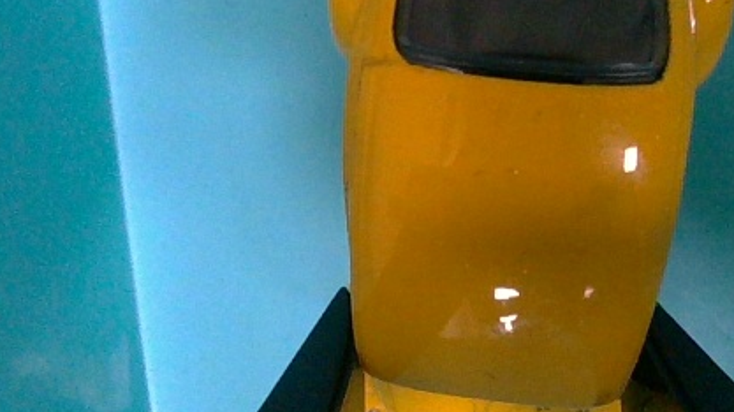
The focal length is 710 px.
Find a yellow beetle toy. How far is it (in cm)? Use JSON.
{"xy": [528, 94], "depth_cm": 6.7}
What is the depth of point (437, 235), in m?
0.07
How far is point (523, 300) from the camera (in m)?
0.07
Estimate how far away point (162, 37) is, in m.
0.15
